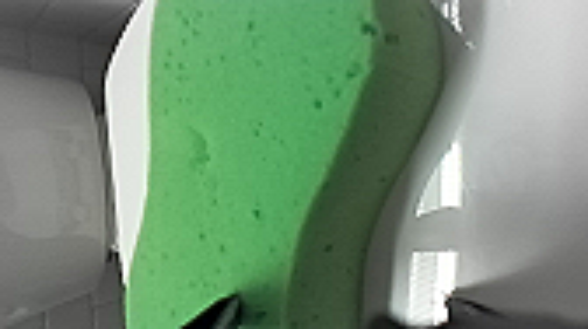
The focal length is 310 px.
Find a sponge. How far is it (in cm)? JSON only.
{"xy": [257, 159], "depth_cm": 10.6}
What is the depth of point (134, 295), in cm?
16.8
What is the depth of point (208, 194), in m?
0.12
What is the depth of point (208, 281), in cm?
12.8
